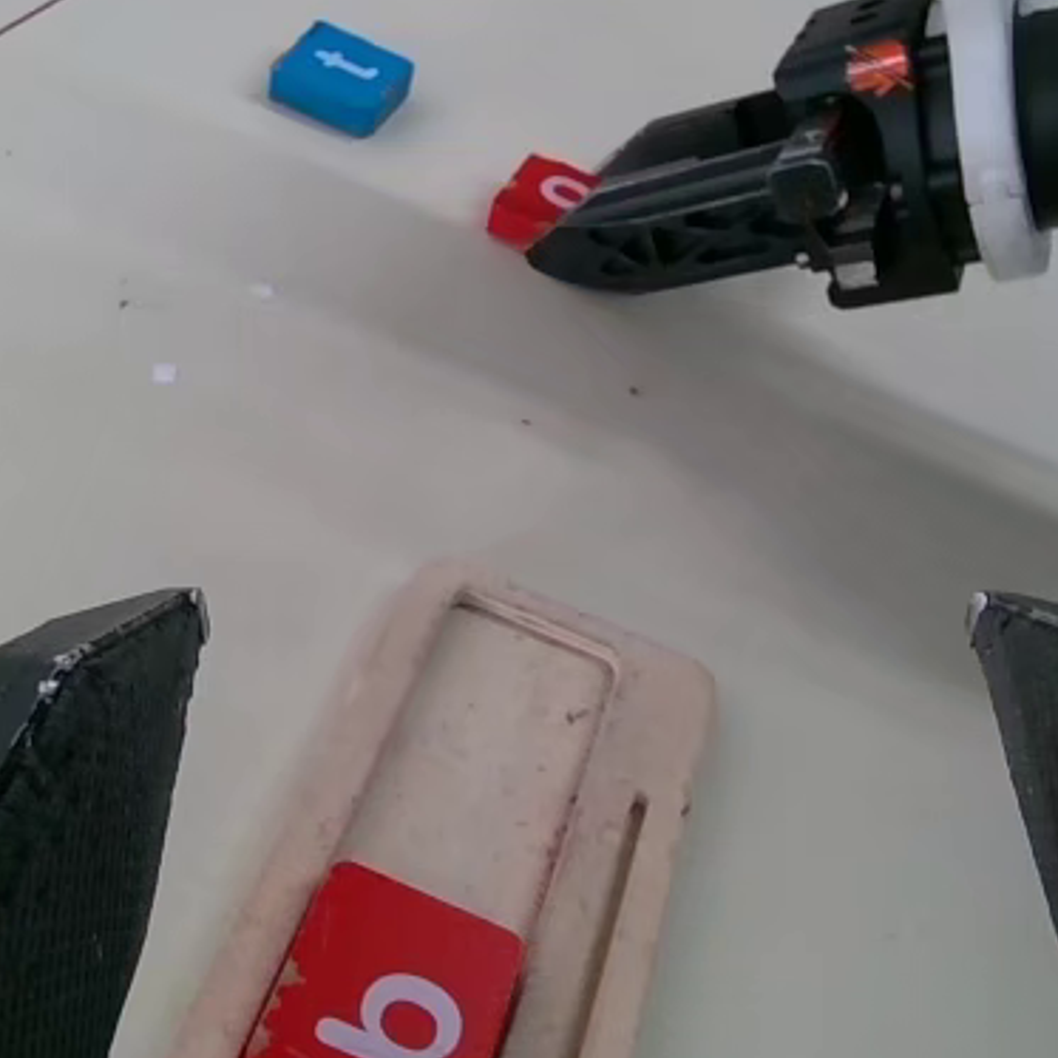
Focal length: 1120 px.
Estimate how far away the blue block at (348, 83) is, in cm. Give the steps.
True size ≈ 3.1 cm
Edge pixels: (285, 54), (396, 105)
Apparent size = √((396 - 285)² + (105 - 54)²) = 122 px
Depth = focal length × true size / apparent size = 1120 × 3.1 / 122 = 28.5 cm
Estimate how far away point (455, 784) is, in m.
0.184
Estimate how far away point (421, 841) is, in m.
0.176
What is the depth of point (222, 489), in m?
0.212
